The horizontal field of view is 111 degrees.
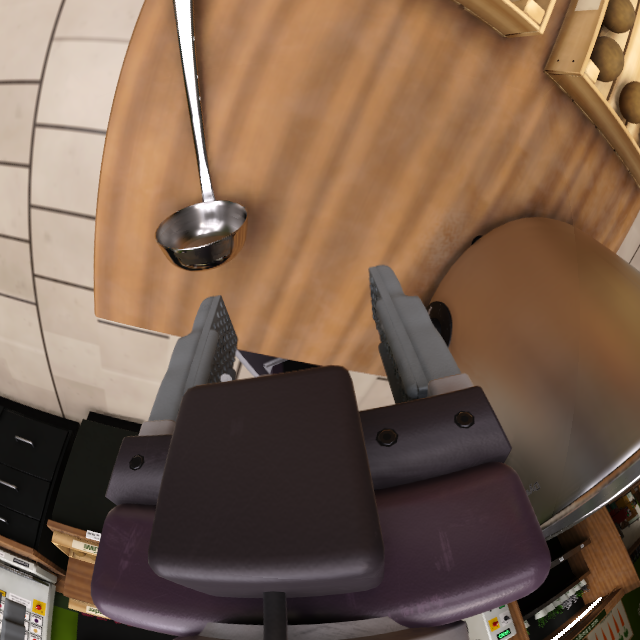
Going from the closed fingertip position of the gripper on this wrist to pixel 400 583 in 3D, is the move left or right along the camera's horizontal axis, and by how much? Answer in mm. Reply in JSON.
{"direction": "right", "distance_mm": 23}

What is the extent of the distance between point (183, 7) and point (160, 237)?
210 millimetres

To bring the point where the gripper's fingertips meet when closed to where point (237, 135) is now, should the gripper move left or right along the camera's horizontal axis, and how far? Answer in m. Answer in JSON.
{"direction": "left", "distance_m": 0.066}

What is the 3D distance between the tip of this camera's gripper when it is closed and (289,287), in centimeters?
21.7

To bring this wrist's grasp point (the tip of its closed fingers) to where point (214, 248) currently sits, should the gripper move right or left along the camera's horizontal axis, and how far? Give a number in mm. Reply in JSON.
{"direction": "left", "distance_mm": 73}

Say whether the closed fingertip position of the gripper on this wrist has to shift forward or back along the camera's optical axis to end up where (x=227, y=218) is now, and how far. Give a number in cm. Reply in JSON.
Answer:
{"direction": "forward", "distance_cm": 14.6}

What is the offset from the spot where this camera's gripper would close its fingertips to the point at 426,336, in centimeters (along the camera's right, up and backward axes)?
(4.5, -1.3, 5.4)

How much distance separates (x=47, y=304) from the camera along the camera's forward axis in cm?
109.0

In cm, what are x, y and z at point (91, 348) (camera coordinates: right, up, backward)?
(-104.5, -13.0, -126.0)

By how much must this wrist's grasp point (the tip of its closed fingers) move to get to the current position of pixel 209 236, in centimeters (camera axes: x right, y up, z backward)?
(-10.0, 7.6, -15.1)

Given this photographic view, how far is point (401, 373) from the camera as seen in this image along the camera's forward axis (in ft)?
0.316

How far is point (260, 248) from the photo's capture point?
0.338 meters

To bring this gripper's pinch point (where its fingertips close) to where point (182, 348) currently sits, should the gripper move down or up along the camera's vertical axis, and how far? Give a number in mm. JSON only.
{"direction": "down", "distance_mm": 18}

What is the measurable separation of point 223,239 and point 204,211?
80 mm

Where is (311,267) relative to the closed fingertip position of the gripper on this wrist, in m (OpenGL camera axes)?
(0.001, 0.050, -0.202)

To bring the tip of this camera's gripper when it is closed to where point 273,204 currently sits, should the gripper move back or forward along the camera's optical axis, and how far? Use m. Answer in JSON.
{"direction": "forward", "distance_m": 0.154}

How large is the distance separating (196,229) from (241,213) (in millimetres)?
54

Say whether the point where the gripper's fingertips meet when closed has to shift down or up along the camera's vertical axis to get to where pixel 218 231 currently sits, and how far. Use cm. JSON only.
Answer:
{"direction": "up", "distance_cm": 8.0}

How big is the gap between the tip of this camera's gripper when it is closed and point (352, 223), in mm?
205

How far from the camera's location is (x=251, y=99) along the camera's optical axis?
24.7 cm
